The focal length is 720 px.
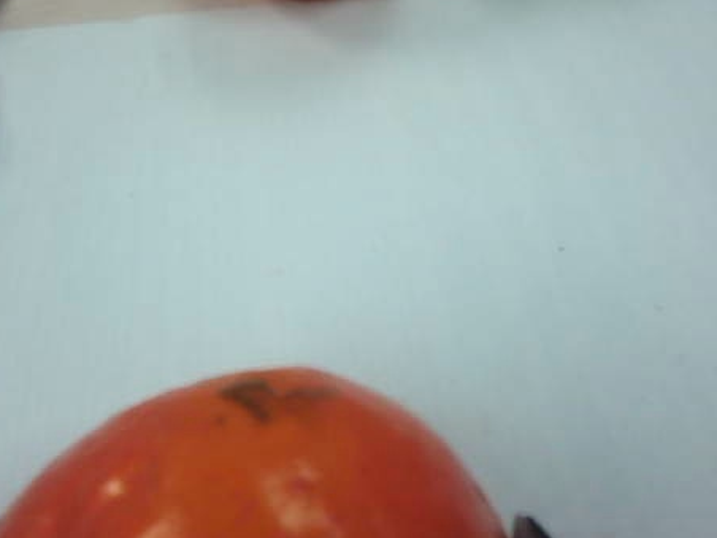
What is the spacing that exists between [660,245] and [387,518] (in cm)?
13.8

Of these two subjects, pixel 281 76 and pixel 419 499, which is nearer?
pixel 419 499

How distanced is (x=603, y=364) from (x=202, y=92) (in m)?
0.146

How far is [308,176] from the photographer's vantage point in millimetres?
207

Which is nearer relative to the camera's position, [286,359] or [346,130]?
[286,359]

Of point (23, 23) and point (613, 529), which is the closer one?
point (613, 529)

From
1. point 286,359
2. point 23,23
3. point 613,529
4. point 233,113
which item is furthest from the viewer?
point 23,23

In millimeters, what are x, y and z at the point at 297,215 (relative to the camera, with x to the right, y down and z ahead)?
(-17, -15, 199)

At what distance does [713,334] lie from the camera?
176 millimetres

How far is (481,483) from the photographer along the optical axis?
15.5 cm

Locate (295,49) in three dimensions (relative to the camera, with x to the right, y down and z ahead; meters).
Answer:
(-0.021, -0.075, 0.243)

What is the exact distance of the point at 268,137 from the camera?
0.218m

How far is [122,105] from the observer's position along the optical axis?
0.227m

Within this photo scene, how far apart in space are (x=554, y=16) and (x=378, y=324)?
141 millimetres

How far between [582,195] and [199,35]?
0.141m

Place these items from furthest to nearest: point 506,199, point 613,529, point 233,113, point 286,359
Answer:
point 233,113 → point 506,199 → point 286,359 → point 613,529

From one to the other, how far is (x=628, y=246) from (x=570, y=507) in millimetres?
73

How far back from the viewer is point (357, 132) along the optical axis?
218 mm

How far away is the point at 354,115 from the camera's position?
8.78 inches

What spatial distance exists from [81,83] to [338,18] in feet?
0.300

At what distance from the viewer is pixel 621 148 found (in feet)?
0.698

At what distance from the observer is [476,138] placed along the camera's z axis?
0.216 m

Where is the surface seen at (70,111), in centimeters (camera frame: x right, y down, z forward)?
(-9.2, -5.0, 22.5)
